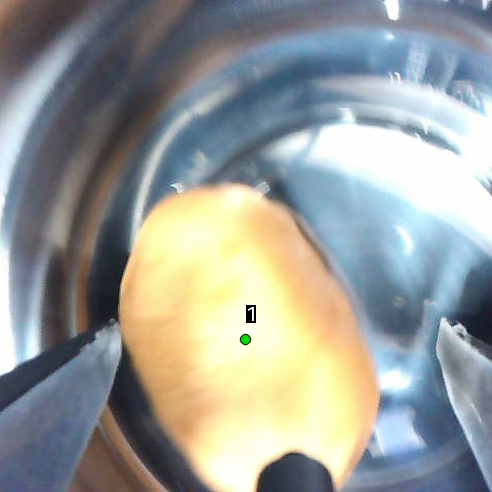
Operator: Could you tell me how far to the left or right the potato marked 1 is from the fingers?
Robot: Left: 0.9cm
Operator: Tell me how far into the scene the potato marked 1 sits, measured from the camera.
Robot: 10.0cm
